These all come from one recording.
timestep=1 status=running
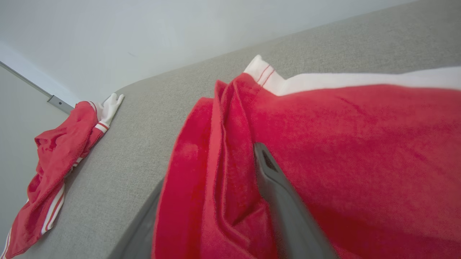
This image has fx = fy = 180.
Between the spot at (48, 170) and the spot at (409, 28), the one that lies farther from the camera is the spot at (48, 170).
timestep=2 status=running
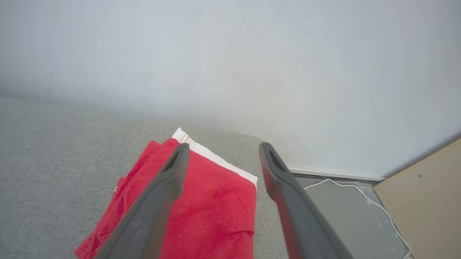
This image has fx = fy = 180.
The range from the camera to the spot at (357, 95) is 45 cm.
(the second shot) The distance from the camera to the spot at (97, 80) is 39 cm.
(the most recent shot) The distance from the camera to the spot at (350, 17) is 31 cm.
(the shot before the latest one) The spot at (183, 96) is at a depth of 26 cm.
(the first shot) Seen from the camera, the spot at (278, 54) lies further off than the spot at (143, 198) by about 5 cm.
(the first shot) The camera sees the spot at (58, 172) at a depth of 26 cm.
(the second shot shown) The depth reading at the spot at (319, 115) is 51 cm.
